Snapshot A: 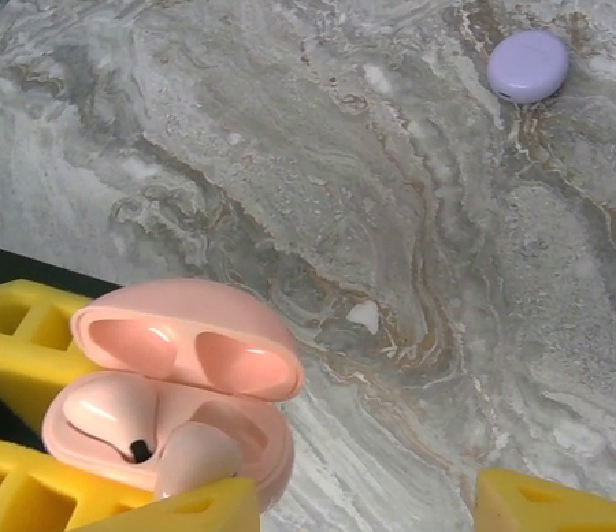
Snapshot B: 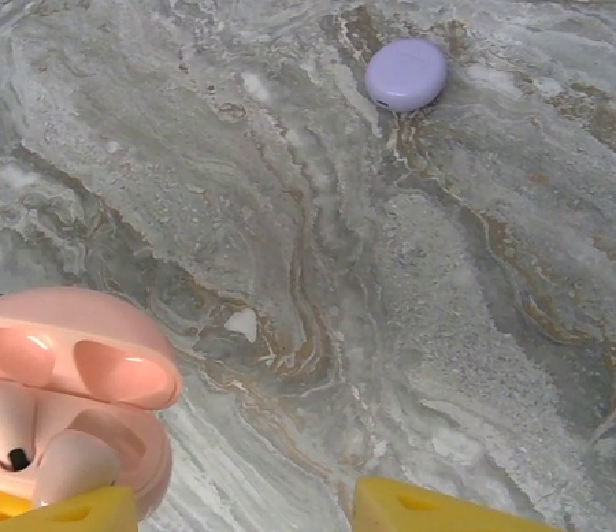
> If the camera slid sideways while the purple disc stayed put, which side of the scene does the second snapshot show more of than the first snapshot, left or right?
Right
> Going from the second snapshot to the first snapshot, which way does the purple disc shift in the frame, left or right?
Right
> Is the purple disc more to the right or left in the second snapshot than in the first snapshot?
Left
